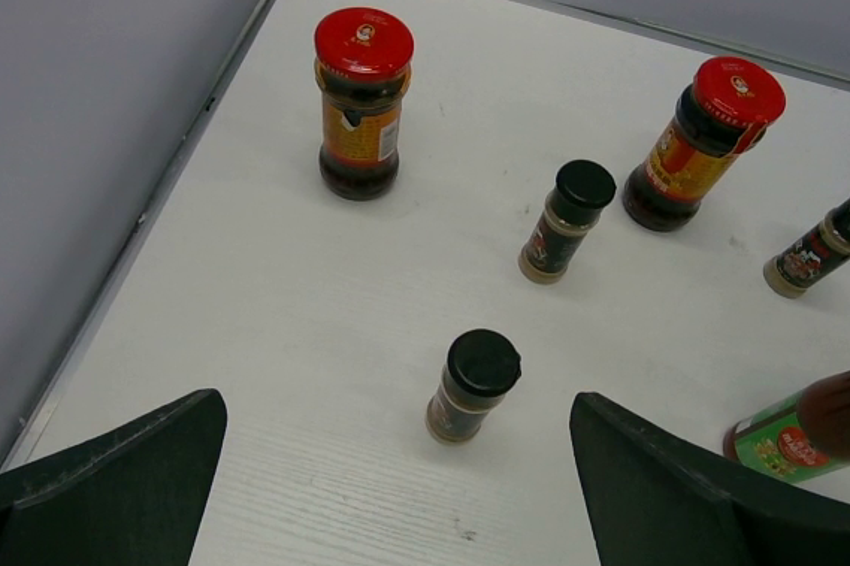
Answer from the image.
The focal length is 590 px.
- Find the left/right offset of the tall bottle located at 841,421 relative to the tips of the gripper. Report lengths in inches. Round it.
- From here, 10 inches right.
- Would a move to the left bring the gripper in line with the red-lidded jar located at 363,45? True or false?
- True.
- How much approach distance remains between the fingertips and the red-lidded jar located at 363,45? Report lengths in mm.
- The red-lidded jar located at 363,45: 305 millimeters.
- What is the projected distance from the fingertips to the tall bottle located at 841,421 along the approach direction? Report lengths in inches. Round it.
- Roughly 4 inches.
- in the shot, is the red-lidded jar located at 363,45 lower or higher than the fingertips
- The red-lidded jar located at 363,45 is higher in the shot.
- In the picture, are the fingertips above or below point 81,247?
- In the picture, the fingertips are below point 81,247.
